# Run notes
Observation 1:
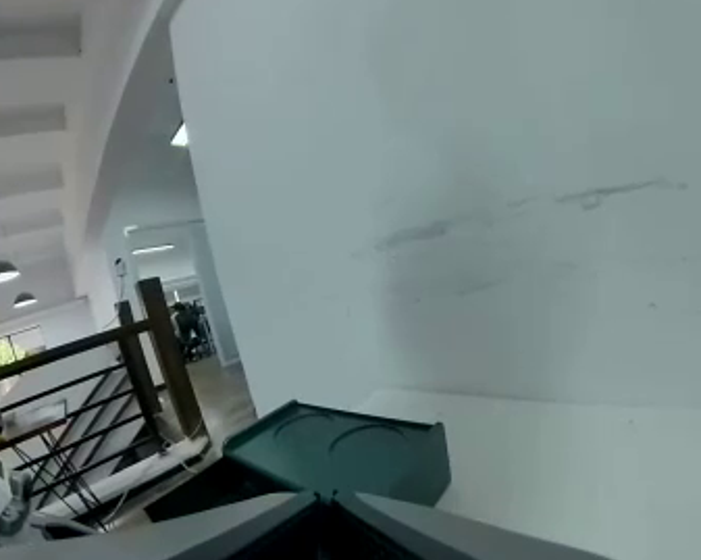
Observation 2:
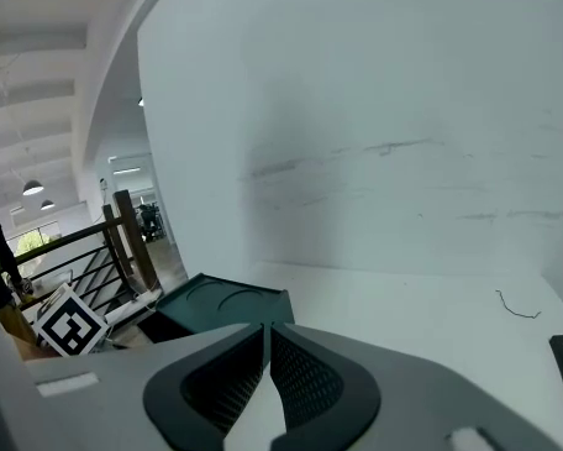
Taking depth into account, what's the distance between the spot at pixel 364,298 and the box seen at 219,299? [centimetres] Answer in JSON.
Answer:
{"value_cm": 29.8}
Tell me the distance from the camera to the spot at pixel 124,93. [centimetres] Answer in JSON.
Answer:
{"value_cm": 238.2}
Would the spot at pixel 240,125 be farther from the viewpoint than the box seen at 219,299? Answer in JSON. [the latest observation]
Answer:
{"value": true}
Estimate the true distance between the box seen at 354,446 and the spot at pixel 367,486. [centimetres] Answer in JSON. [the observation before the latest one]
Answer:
{"value_cm": 6.9}
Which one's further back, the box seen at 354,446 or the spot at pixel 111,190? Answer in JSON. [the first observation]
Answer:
{"value": "spot at pixel 111,190"}
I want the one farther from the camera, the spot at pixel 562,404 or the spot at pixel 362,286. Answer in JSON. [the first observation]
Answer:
{"value": "spot at pixel 362,286"}
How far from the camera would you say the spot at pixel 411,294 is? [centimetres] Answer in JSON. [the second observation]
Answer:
{"value_cm": 33.6}
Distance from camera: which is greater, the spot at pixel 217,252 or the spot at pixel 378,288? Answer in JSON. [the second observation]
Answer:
{"value": "spot at pixel 217,252"}
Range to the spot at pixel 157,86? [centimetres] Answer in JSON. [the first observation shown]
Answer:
{"value_cm": 125.7}
